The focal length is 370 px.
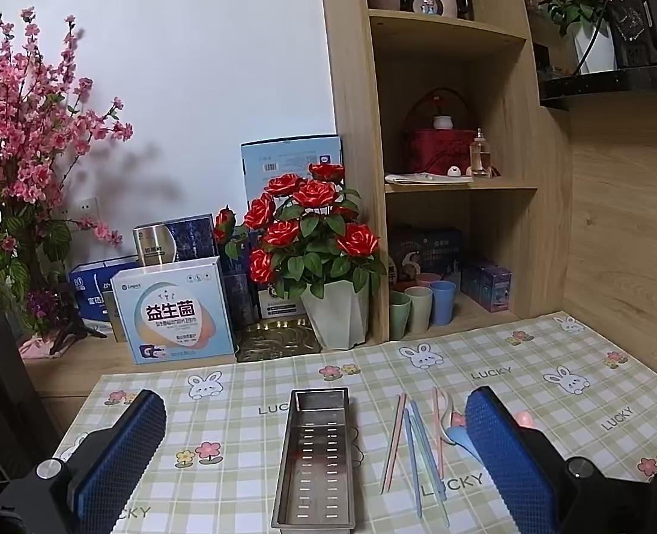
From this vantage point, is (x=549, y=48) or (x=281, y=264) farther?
(x=549, y=48)

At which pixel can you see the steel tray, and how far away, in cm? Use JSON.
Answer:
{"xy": [318, 462], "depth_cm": 49.0}

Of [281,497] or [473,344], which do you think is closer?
[281,497]

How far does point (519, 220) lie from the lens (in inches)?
35.24

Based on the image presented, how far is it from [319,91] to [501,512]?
1.083 m

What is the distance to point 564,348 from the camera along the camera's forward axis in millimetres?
714

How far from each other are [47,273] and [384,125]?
1.170 m

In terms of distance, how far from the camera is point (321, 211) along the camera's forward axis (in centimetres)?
68.9

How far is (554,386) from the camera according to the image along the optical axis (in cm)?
59.2

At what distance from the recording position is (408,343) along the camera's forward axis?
81.9 cm

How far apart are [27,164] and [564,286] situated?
1.414 metres

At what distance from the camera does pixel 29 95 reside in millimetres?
743

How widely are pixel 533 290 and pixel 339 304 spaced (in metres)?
0.523

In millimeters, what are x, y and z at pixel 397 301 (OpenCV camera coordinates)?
(169, 85, 897)

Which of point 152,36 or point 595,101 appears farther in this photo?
point 152,36

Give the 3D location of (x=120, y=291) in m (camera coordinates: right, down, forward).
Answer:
(-0.498, 0.055, 0.787)

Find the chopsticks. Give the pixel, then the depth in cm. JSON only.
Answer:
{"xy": [414, 456], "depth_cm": 48.8}

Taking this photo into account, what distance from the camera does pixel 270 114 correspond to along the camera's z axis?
3.307ft

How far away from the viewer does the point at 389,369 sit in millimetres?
728
